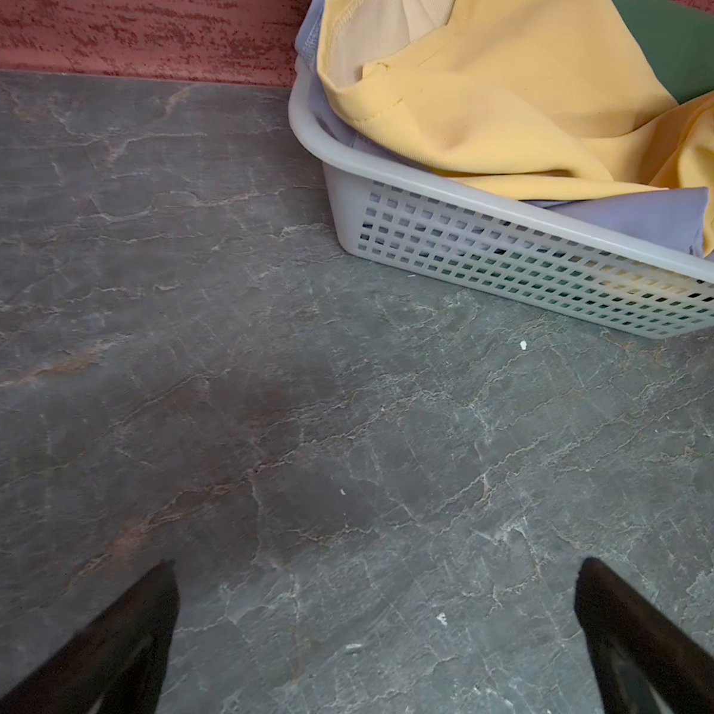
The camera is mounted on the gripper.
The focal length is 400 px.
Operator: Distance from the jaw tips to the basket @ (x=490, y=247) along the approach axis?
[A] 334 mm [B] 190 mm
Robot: B
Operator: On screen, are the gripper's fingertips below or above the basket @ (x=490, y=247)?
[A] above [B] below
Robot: B
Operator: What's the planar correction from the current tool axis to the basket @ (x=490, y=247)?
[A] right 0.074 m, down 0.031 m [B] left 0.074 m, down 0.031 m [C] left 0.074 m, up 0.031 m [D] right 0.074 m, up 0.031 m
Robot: D
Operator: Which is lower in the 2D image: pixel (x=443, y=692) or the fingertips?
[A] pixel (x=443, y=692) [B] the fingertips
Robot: A
